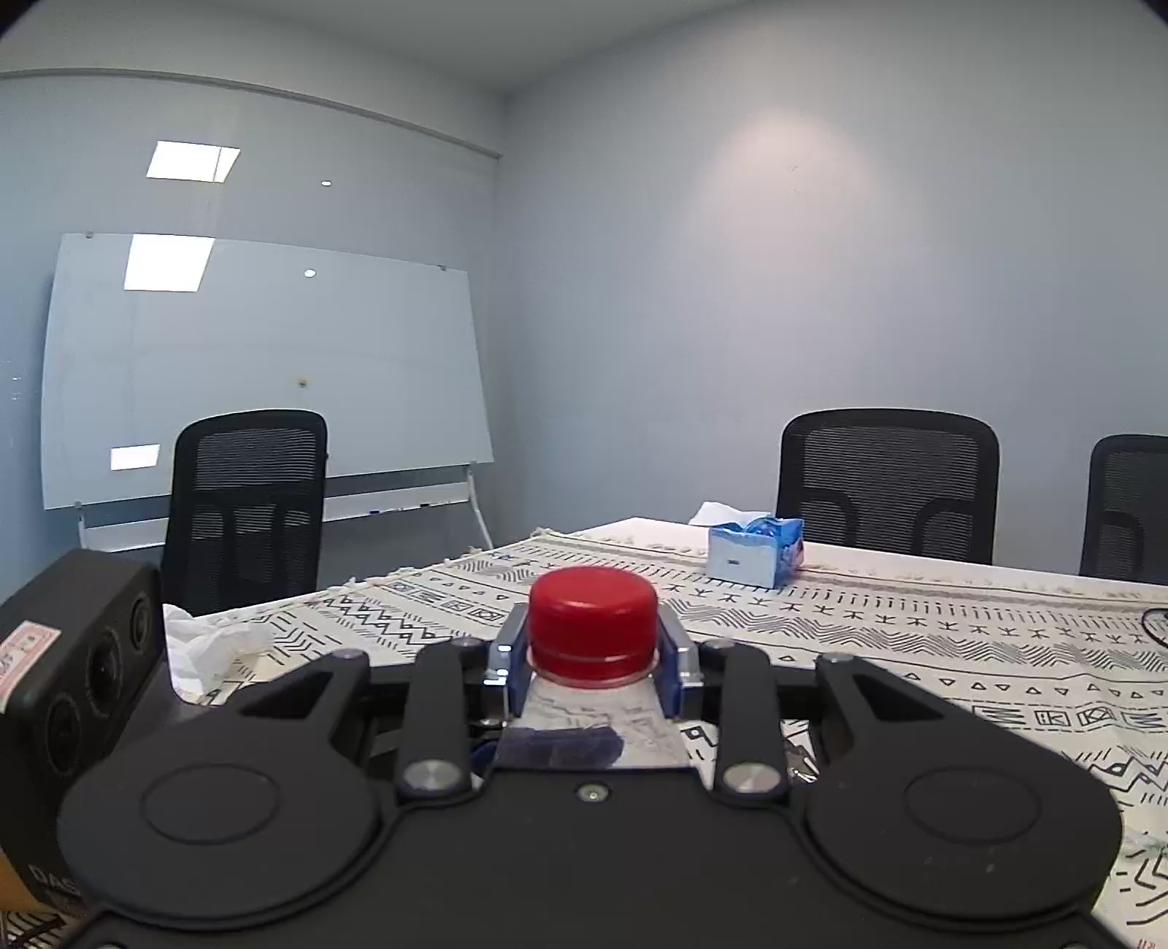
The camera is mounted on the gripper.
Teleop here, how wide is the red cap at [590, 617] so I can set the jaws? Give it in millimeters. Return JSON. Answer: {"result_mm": 29}
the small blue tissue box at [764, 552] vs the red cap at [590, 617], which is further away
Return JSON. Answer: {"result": "small blue tissue box"}
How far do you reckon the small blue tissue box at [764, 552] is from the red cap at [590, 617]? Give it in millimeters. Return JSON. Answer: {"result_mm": 632}
